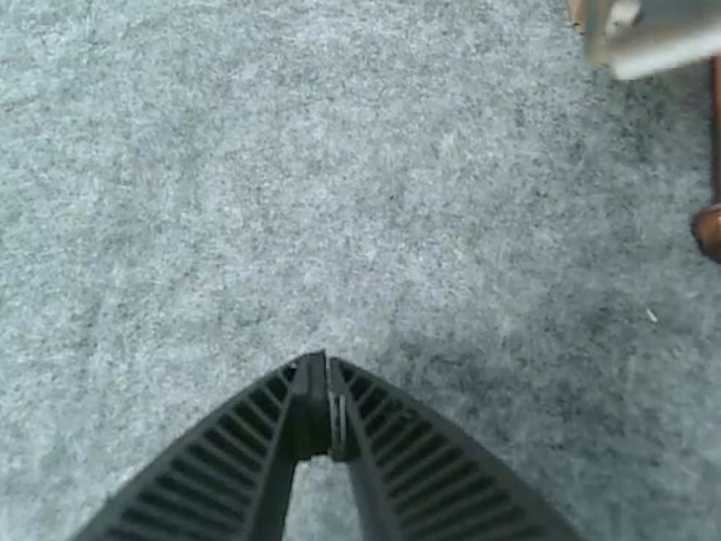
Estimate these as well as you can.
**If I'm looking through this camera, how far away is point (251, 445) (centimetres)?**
It's roughly 10.7 cm from the lens.

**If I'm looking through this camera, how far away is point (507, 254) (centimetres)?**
It's roughly 18.4 cm from the lens.

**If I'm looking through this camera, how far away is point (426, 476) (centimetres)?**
It's roughly 9.7 cm from the lens.

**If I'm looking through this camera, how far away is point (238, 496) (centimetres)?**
It's roughly 9.5 cm from the lens.

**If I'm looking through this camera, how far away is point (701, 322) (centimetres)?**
It's roughly 17.4 cm from the lens.

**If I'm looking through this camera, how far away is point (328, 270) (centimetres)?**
It's roughly 18.5 cm from the lens.

